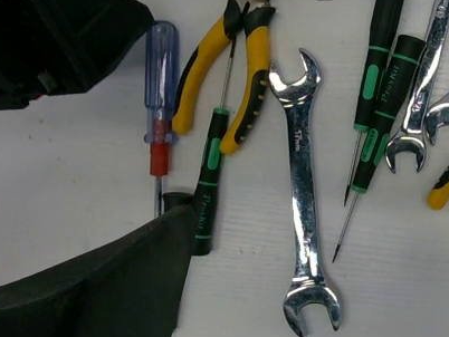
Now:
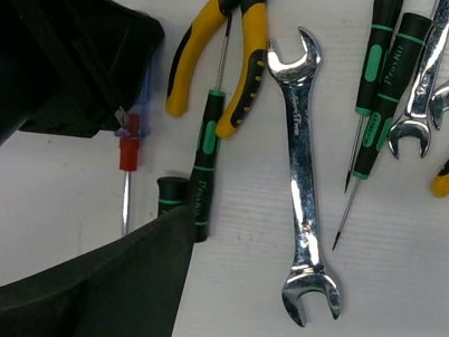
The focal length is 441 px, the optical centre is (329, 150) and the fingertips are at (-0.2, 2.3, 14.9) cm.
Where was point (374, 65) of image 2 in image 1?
[371, 83]
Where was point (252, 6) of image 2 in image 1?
[256, 29]
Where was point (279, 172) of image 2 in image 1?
[281, 186]
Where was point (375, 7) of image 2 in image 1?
[372, 29]
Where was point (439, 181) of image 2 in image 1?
[434, 194]
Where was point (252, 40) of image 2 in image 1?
[256, 61]
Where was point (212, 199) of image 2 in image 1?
[215, 213]
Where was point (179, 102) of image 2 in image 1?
[185, 120]
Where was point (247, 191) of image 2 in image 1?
[249, 205]
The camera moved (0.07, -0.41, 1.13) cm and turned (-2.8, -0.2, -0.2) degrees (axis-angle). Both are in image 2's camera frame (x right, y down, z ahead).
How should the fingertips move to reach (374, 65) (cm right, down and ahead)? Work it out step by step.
Same point in image 1: (371, 83)
Lens distortion: small
Corrected for the turn = (371, 83) rotated by (2.8, 0.2, 0.2) degrees = (373, 61)
Shift in y = 61 - 65 = -4 px, too small to triangulate
Estimated depth ≈ 24.6 cm
Right of the camera = (x - centre x) · depth / focal length = (374 - 329) · 24.6 / 441 = 2.5 cm
Down from the camera = (y - centre y) · depth / focal length = (65 - 150) · 24.6 / 441 = -4.7 cm
Offset = (right, down, depth) - fingertips = (2.5, -4.7, 24.6) - (-0.2, 2.3, 14.9) = (2.7, -7.0, 9.7) cm
Between the fingers? no
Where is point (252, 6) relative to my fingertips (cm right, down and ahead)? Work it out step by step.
Same point in image 1: (256, 29)
Lens distortion: small
Corrected for the turn = (256, 29) rotated by (2.8, 0.2, 0.2) degrees = (257, 5)
Shift in x = 257 - 252 = 5 px, too small to triangulate
Estimated depth ≈ 25.8 cm
Right of the camera = (x - centre x) · depth / focal length = (252 - 329) · 25.8 / 441 = -4.5 cm
Down from the camera = (y - centre y) · depth / focal length = (6 - 150) · 25.8 / 441 = -8.4 cm
Offset = (right, down, depth) - fingertips = (-4.5, -8.4, 25.8) - (-0.2, 2.3, 14.9) = (-4.3, -10.7, 10.9) cm
Between the fingers? no
